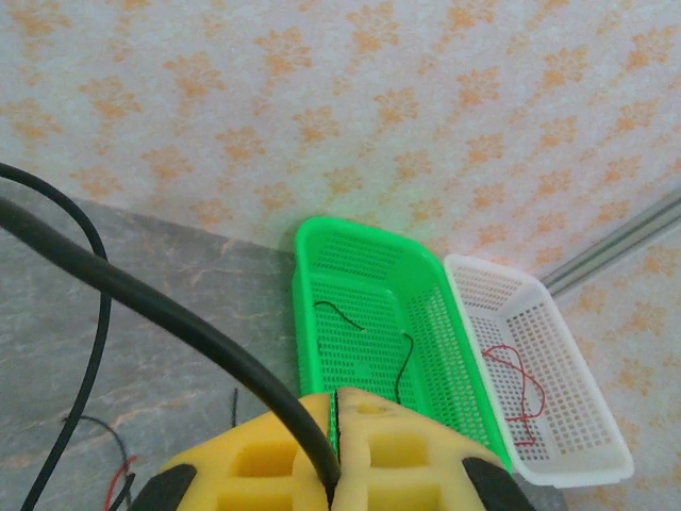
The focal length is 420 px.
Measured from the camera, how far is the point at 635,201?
65.3 cm

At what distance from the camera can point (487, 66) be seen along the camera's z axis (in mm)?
455

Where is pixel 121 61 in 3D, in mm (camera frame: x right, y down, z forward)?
(-211, -193, 411)

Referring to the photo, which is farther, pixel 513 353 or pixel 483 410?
pixel 513 353

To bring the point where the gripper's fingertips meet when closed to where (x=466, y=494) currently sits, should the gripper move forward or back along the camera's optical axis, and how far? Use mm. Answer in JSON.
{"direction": "back", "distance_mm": 39}

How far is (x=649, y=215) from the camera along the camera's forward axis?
66.2 cm

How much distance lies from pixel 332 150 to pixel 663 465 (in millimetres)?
650

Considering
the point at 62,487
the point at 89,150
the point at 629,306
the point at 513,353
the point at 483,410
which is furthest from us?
the point at 513,353

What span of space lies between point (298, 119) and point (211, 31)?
129 millimetres

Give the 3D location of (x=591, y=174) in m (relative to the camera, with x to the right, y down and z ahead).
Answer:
(0.369, -0.119, 0.599)

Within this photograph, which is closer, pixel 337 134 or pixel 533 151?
pixel 337 134

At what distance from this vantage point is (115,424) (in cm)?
40.8

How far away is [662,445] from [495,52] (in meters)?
0.60

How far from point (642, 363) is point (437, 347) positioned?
0.34 meters

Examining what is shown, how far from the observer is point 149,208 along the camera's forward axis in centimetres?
56.2

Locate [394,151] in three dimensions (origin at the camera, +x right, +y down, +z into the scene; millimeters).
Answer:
(75, -134, 534)

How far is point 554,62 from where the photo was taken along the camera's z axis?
1.502ft

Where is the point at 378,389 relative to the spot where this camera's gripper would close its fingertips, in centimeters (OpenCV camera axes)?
(5.9, 15.0, 49.0)

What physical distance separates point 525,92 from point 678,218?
0.37 m

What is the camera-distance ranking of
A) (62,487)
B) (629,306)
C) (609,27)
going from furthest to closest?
1. (629,306)
2. (609,27)
3. (62,487)

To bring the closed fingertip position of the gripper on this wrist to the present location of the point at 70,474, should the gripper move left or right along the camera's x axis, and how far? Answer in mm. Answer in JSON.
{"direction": "left", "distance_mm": 237}

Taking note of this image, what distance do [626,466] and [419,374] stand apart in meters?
0.32

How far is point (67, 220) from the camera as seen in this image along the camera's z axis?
19.94 inches

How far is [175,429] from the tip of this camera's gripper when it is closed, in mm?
405

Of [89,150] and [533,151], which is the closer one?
[89,150]

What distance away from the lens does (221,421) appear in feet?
1.51

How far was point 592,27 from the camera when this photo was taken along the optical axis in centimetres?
43.1
